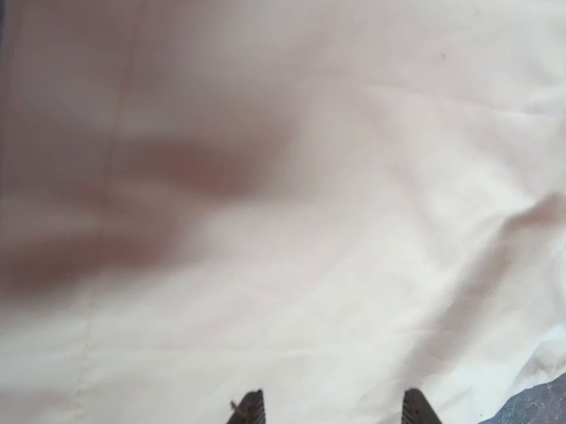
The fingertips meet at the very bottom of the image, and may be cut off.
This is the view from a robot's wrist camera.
Input: By how much, and which way, is the beige cloth at column 355, row 120 off to the side of the gripper? Tell me briefly.
Output: 1.1 cm to the right.
Input: How much reach is still needed along the approach axis to get level with the beige cloth at column 355, row 120? Tell me briefly.
Output: Close to 8.0 cm.
